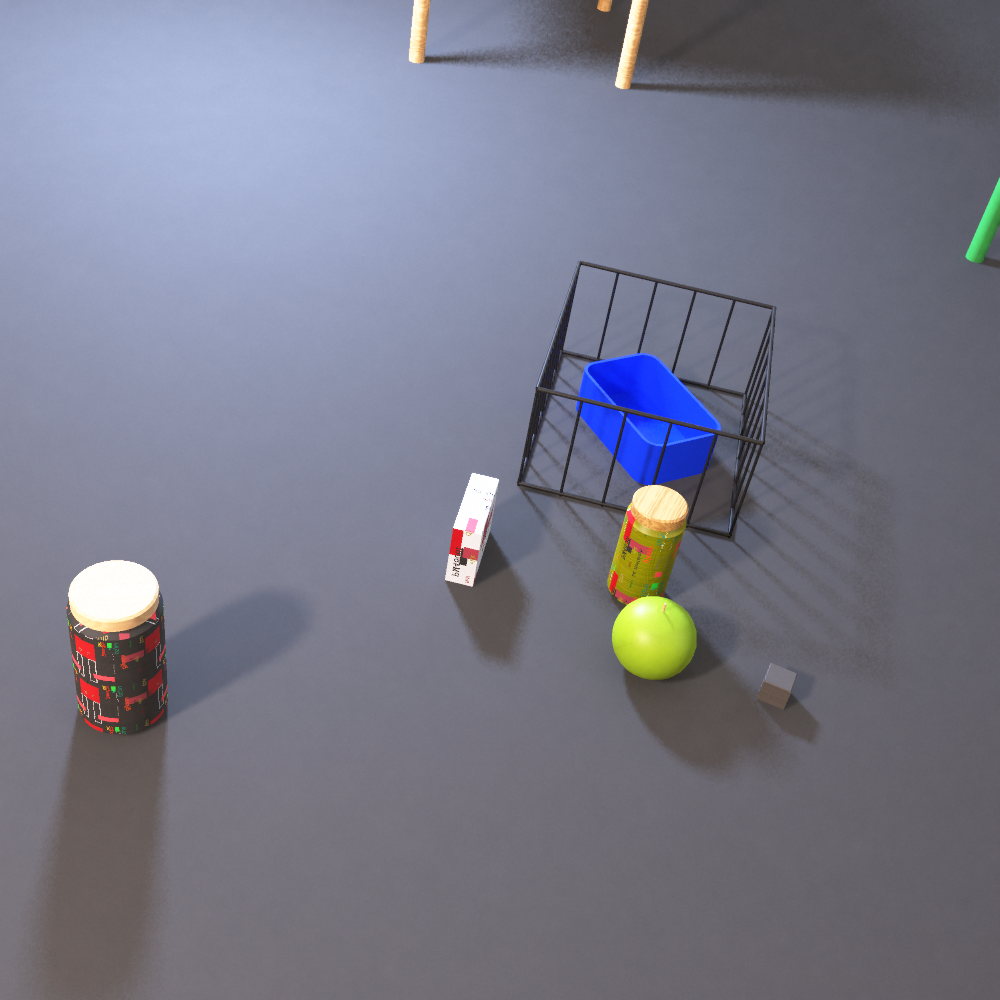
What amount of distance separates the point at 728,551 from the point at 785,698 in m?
0.222

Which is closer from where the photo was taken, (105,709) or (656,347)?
(105,709)

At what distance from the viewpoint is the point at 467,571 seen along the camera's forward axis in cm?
128.7

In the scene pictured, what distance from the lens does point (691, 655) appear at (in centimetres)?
121.1

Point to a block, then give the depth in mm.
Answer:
[777, 686], 1218 mm

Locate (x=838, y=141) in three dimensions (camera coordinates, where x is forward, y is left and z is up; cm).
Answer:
(227.2, -60.8, 64.4)

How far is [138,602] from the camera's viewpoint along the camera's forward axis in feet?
3.365

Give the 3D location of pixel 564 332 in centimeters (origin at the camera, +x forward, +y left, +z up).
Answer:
(162.0, -8.3, 21.5)

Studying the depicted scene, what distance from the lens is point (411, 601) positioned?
1273 mm

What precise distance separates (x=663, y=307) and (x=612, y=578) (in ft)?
1.925

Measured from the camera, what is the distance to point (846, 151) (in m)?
2.244

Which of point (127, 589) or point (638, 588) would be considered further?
point (638, 588)

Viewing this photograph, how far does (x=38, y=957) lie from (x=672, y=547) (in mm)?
670

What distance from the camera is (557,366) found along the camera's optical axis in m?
1.609

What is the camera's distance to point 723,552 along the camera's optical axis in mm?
1395

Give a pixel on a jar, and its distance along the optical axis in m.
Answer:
(648,544), 1.245 m

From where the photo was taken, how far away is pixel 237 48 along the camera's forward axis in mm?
2209

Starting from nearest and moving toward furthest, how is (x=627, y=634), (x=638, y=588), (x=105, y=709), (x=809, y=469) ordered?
(x=105, y=709) < (x=627, y=634) < (x=638, y=588) < (x=809, y=469)

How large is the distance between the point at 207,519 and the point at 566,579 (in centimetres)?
38.1
